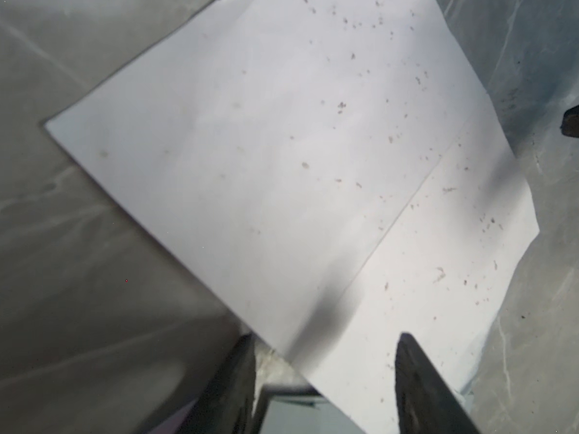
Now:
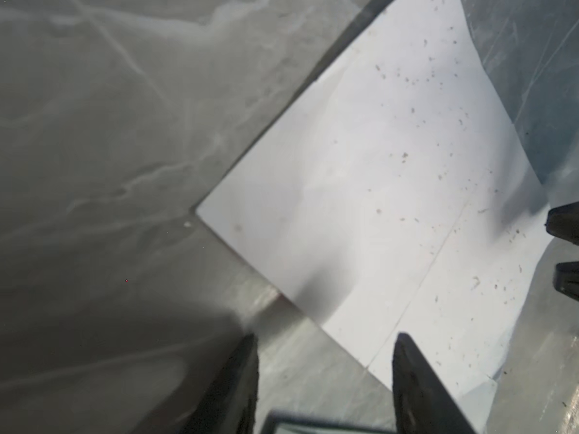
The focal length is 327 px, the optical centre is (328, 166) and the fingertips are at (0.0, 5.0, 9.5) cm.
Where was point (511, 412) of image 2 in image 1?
[534, 355]
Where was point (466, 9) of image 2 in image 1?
out of view
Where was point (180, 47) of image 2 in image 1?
[87, 22]
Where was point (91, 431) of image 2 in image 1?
[70, 428]
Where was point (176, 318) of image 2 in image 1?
[139, 308]
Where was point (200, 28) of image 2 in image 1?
out of view
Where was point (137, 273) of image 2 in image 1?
[86, 267]
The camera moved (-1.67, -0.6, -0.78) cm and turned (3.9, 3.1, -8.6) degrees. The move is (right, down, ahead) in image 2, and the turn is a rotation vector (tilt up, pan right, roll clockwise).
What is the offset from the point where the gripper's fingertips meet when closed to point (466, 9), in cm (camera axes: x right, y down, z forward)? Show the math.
Same point in image 1: out of view, so can't triangulate
Depth ≈ 13.8 cm
Right of the camera ≈ 5.8 cm
Down from the camera ≈ -6.2 cm
From the fingertips = (right, down, depth) − fingertips = (5.8, -6.2, 13.8) − (0.0, 5.0, 9.5) = (5.8, -11.2, 4.3) cm
Would the fingertips close on that exact spot? no
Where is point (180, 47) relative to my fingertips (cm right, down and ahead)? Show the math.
Same point in image 1: (87, 22)
Lens distortion: small
With the camera's turn undone = (87, 22) rotated by (-3.9, -3.1, 8.6) degrees = (90, 7)
Shift in x = 90 − 180 = -90 px
Pixels from centre = 90 − 328 = -238 px
Depth = (focal length × move right − pixels from centre × move ahead) ÷ shift = (327 × (-1.67) − (-238) × (-0.78)) ÷ (-90) = (-546.09 − 185.64) ÷ (-90) = -731.73 ÷ (-90) = 8.1 cm
Right of the camera ≈ -3.7 cm
Down from the camera ≈ -2.8 cm
From the fingertips = (right, down, depth) − fingertips = (-3.7, -2.8, 8.1) − (0.0, 5.0, 9.5) = (-3.7, -7.8, -1.4) cm
Would the fingertips close on that exact spot? no
